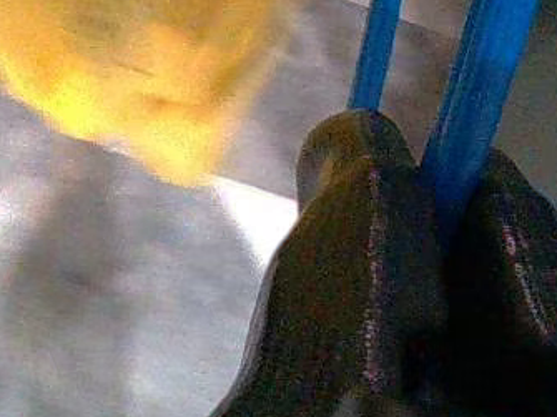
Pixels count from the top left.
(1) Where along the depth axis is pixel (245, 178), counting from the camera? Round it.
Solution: Around 79 cm.
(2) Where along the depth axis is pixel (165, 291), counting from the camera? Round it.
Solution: Around 74 cm.
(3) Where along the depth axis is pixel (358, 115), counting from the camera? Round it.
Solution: Around 9 cm.
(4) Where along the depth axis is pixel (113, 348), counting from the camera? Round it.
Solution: Around 72 cm.
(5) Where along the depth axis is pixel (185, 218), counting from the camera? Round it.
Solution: Around 77 cm.
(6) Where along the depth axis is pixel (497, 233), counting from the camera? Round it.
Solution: Around 7 cm.
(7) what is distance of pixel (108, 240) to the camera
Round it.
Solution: Around 75 cm.
